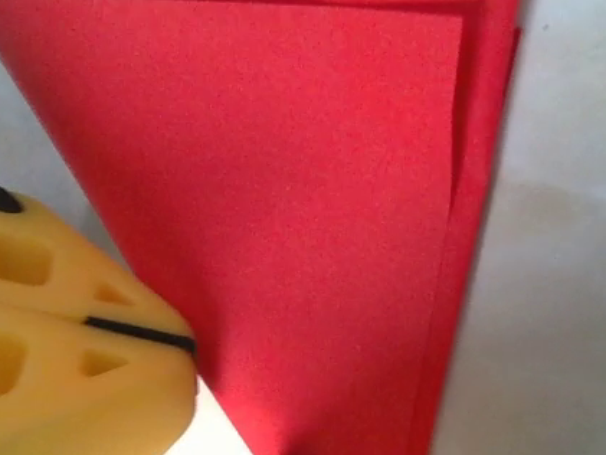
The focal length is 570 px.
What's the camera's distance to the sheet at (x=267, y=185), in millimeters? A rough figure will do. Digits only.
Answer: 79
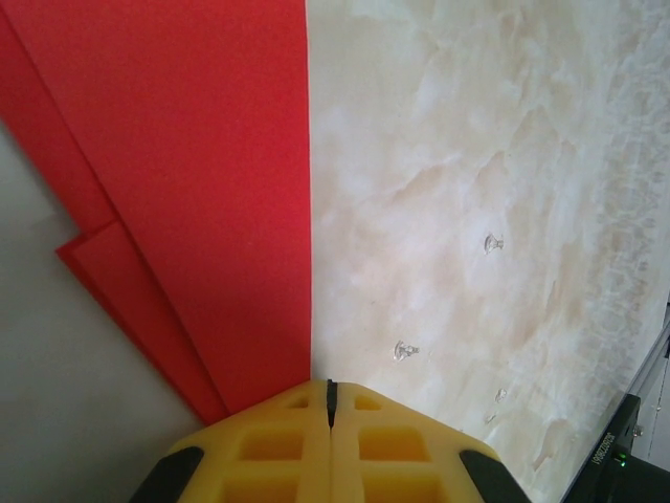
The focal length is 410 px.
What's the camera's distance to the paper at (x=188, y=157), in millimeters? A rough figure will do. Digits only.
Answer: 63
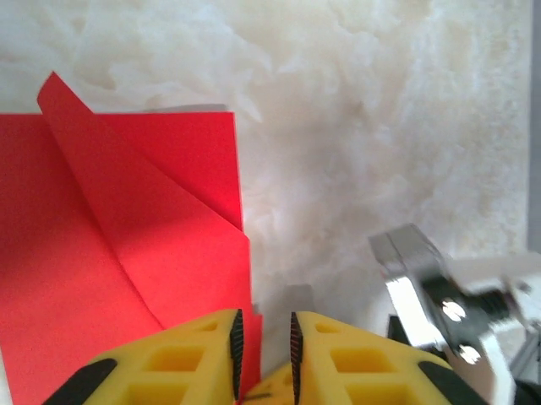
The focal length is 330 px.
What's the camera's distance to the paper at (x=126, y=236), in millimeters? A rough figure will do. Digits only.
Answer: 130
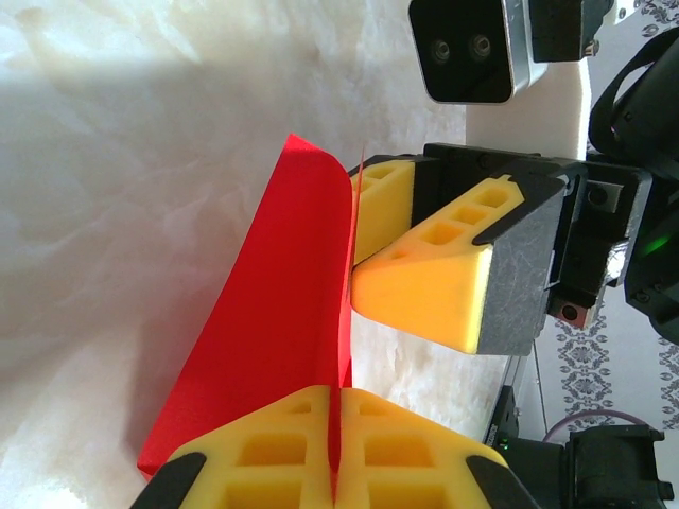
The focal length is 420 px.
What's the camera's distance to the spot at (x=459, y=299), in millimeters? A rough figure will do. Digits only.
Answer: 116
